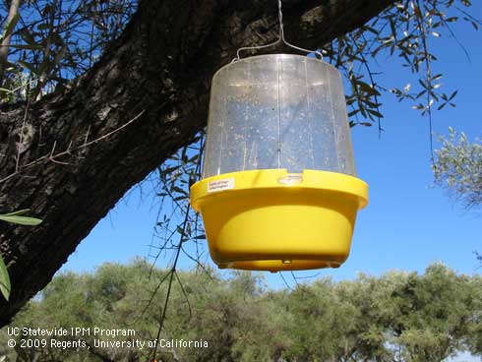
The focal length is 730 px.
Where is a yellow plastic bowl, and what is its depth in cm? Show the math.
Position in the image: (279, 218)
Opposite edges: (203, 218), (354, 216)
Size in pixels = sqrt((354 - 203)**2 + (218 - 216)**2) = 151 px
Actual size ~ 14.5 cm
Distance from the camera = focal length * actual size / size in pixels = 730 * 14.5 / 151 = 70.1 cm
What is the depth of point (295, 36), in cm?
91.9
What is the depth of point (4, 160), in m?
0.905
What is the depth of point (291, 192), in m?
0.695
